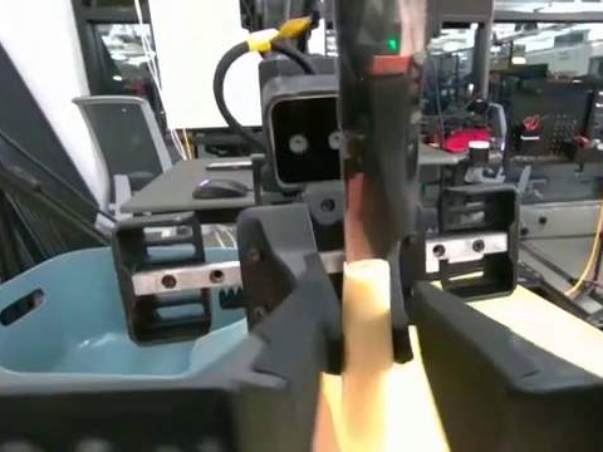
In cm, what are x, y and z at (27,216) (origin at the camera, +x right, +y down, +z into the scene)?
(-33.4, -1.2, 53.0)

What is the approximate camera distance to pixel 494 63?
335.6 cm

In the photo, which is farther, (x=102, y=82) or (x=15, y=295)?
(x=102, y=82)

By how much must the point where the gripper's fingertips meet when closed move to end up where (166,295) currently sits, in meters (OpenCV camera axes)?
(-0.084, 0.014, 0.089)

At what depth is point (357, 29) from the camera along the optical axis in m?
0.088

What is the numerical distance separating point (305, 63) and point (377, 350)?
188 millimetres

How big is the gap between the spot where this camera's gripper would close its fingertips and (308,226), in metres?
0.064

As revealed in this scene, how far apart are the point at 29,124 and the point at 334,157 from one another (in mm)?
3103

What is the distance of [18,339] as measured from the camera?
1.463ft

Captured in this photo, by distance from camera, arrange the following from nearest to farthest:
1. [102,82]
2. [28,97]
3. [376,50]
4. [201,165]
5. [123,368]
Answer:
[376,50] < [123,368] < [201,165] < [28,97] < [102,82]

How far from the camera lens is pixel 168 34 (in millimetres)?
2676

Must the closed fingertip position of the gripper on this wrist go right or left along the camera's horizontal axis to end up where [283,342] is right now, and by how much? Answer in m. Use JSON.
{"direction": "left", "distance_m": 0.024}

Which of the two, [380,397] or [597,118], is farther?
[597,118]

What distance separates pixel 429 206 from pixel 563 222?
363.9cm

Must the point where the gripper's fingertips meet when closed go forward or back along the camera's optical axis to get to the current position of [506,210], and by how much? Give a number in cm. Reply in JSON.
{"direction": "forward", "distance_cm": 8.1}

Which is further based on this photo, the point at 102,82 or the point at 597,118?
the point at 102,82

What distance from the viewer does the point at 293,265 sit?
0.480 ft

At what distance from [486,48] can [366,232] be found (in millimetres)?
3731

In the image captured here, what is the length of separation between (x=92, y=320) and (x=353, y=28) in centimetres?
54.8

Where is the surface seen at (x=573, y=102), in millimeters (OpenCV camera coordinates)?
(1380, -628, 1927)

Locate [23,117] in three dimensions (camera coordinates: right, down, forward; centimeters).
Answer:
(-171.7, -67.5, 269.0)

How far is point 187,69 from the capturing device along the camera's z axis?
107.40 inches

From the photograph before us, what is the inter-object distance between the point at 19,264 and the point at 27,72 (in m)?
2.922

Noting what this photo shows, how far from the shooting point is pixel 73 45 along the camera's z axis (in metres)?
3.088

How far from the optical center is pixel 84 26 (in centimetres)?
327.7

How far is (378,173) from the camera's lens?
98mm

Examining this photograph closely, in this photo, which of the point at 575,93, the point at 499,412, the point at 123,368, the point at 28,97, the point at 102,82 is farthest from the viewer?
the point at 102,82
